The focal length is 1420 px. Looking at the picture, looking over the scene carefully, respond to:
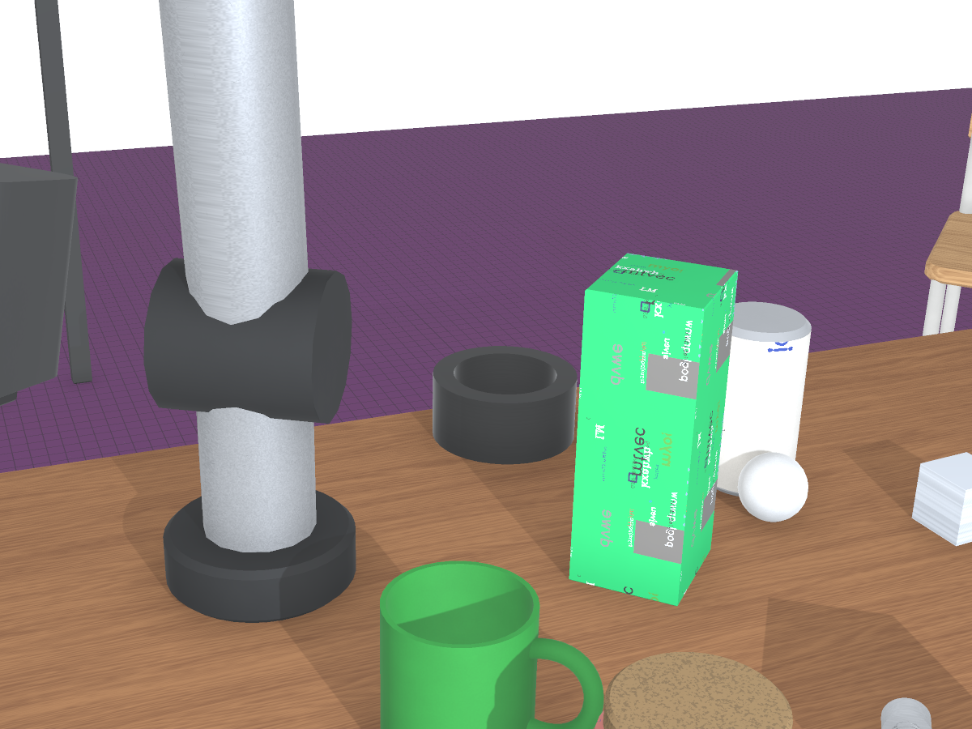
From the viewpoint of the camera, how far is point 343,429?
1.061 meters

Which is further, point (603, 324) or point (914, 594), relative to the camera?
point (914, 594)

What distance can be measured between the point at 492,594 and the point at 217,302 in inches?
8.45

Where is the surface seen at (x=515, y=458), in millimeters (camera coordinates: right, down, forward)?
(21, 67, 1013)

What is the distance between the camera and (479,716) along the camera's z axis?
0.676 metres

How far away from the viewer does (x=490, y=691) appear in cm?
67.3

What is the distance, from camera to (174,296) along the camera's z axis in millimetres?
777

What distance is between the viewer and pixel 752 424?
952 mm

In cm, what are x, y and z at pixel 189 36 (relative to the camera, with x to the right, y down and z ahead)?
(-14.5, -16.1, 69.8)

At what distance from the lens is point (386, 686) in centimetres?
69.3

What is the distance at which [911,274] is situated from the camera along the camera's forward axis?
3972 millimetres

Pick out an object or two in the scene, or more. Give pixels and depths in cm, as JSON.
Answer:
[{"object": "can", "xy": [762, 386], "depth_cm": 94.1}]

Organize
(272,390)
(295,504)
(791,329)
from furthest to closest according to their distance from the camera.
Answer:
(791,329) → (295,504) → (272,390)

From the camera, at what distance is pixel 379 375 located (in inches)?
127.35

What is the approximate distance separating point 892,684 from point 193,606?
39.7 cm

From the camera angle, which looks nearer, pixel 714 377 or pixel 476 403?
pixel 714 377

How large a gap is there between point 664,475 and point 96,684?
0.335m

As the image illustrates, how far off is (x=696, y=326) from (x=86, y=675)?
1.255ft
